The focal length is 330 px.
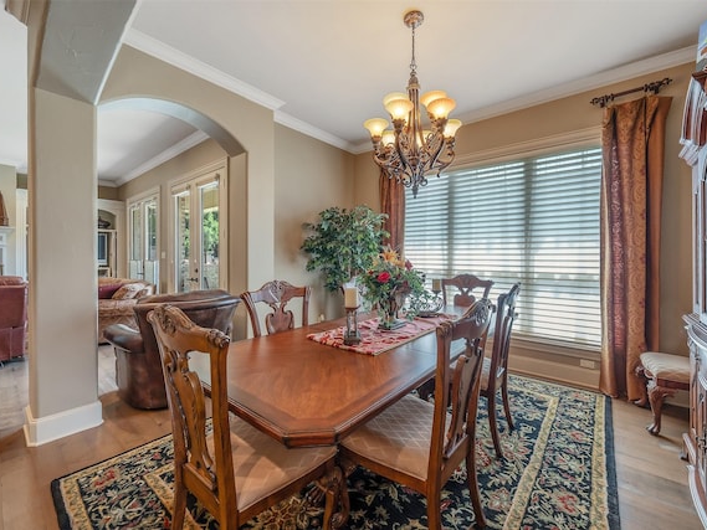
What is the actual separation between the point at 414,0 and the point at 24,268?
859cm

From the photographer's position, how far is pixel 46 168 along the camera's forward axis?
86.9 inches

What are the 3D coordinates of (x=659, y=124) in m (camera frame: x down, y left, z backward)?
(-1.15, -2.51, -2.63)

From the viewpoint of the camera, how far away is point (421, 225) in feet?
14.2

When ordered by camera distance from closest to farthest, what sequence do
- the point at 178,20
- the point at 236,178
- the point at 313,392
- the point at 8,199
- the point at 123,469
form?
the point at 313,392
the point at 123,469
the point at 178,20
the point at 236,178
the point at 8,199

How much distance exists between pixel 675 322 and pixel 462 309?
168cm

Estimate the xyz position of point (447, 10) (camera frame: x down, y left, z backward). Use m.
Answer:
(-1.72, -0.64, -2.20)

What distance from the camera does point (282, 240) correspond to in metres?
4.08

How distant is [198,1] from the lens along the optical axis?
2.16 m

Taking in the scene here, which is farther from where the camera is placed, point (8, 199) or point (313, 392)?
point (8, 199)

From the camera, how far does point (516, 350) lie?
3521mm

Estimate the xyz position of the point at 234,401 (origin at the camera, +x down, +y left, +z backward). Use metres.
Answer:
(0.48, 0.42, -1.15)

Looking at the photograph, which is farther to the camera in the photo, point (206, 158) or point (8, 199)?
point (8, 199)

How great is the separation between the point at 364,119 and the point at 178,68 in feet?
6.63

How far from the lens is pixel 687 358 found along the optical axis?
8.14 ft

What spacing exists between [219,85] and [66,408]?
2.88m

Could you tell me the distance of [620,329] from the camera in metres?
2.78

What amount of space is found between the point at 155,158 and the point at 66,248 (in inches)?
163

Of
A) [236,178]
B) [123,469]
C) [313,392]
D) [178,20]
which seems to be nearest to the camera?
[313,392]

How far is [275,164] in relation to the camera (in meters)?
3.94

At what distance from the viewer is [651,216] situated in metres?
2.69

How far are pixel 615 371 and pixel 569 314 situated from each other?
61 centimetres
